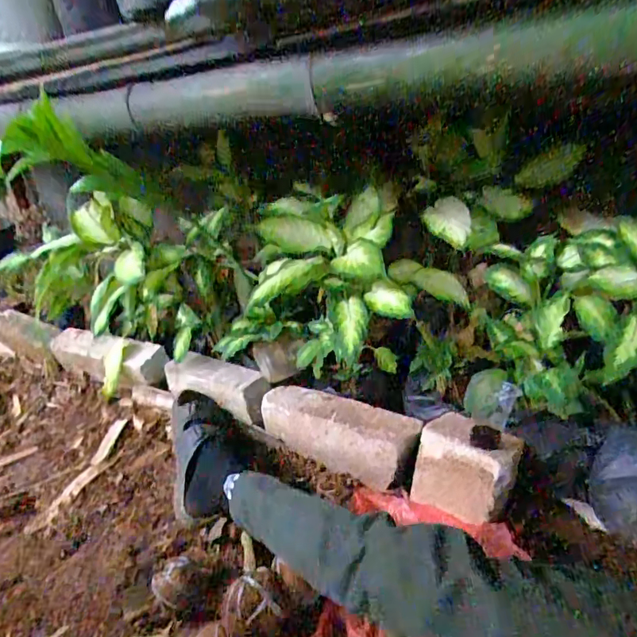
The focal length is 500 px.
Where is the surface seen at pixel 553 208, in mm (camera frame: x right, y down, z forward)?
(409, -191, 861)

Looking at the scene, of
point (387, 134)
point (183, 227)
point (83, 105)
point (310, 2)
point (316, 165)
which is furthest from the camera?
point (183, 227)

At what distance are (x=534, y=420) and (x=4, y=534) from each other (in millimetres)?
980

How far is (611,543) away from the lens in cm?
75.3

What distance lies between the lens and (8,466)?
1.104 metres

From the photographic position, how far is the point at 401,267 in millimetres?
914

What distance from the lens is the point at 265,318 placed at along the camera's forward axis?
3.471 feet

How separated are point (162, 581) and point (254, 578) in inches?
5.99

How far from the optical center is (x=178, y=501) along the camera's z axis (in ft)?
2.923

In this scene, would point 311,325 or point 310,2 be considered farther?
point 311,325

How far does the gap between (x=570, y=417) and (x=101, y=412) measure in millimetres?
1028

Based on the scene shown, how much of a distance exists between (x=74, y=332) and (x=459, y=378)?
0.937m

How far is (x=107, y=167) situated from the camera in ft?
2.962

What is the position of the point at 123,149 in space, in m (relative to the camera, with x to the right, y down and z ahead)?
(-0.334, -0.289, 0.848)

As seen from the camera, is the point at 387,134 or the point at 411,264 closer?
the point at 387,134

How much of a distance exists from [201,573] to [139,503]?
25.2cm

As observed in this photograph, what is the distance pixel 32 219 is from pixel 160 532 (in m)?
2.164

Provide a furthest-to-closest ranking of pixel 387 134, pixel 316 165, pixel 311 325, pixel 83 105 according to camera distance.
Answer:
1. pixel 311 325
2. pixel 316 165
3. pixel 387 134
4. pixel 83 105

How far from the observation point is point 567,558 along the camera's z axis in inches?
29.02

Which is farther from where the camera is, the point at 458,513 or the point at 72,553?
the point at 72,553

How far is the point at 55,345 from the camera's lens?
1279 millimetres

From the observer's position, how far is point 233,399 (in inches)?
40.58

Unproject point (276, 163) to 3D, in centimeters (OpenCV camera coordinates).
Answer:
(-7.7, -28.7, 91.7)
